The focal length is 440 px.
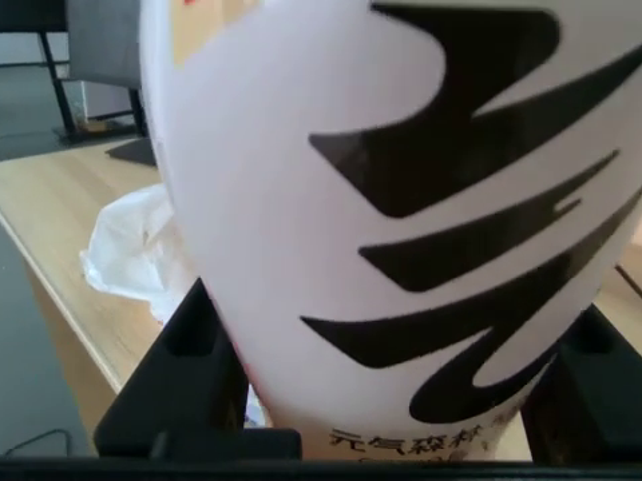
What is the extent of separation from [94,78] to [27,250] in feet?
1.353

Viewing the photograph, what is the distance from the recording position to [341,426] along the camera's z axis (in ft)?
0.245

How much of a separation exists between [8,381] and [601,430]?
186.7cm

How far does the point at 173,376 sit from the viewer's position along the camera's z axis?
0.077m

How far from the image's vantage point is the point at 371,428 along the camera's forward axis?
0.241ft

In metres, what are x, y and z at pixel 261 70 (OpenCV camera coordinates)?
(-0.006, -0.018, 0.047)

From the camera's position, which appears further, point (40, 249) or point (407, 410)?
point (40, 249)

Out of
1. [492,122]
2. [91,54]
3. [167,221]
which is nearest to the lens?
[492,122]

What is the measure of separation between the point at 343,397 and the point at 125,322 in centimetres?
35.5

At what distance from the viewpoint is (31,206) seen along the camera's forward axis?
0.585 m

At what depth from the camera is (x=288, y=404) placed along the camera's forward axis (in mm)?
78

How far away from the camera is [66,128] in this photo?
11.332 feet

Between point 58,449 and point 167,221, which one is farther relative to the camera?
point 58,449

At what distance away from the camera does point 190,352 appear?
0.086 meters

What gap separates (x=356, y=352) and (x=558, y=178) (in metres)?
0.036

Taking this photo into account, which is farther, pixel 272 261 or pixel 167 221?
pixel 167 221

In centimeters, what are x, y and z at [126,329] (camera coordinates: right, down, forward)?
(-16.3, 7.5, 37.2)

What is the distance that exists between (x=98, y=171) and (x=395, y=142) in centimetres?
73.5

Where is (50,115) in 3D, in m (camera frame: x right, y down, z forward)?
(-2.330, -1.081, 3.826)

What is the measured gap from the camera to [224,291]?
70 millimetres

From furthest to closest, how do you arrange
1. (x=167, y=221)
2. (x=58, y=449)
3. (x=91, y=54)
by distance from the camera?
(x=58, y=449)
(x=91, y=54)
(x=167, y=221)

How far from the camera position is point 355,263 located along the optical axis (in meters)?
0.055

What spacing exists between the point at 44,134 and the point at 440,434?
13.679ft
